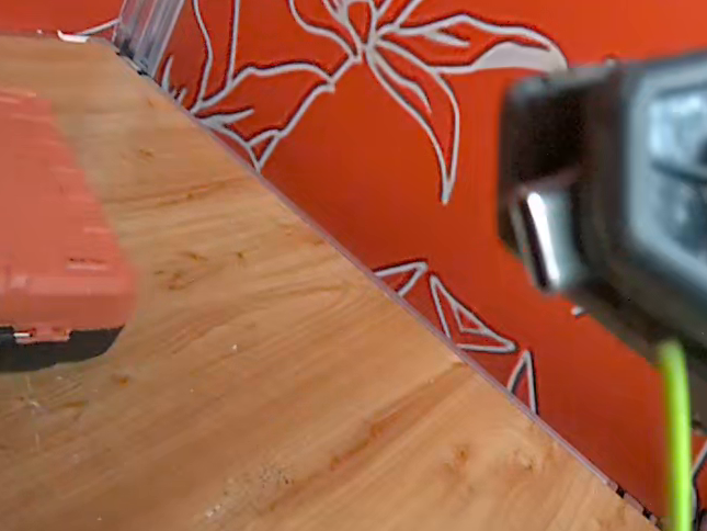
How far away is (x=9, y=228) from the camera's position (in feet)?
1.42

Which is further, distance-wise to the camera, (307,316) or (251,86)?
(251,86)

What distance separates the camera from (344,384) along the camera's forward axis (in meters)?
0.55

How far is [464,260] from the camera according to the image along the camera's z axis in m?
0.74

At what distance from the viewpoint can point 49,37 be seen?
2.479 feet

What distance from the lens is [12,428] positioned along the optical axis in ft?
1.35

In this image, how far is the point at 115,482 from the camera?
0.41 metres

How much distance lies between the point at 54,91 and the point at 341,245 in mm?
277

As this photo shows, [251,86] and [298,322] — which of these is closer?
[298,322]

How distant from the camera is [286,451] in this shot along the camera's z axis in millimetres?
471

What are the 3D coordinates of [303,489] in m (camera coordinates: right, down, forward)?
(-0.025, 0.124, 0.453)

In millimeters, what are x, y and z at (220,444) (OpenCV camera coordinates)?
(-69, 97, 455)

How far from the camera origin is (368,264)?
0.79m

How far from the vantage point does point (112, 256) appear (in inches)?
17.86

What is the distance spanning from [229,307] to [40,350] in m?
0.14

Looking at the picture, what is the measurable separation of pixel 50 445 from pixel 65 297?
6.9 cm

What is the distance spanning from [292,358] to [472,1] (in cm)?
35.4

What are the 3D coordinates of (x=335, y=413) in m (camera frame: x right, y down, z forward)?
(-0.007, 0.094, 0.520)

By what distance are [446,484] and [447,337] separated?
26.4 centimetres

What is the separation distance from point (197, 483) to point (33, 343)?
0.10m
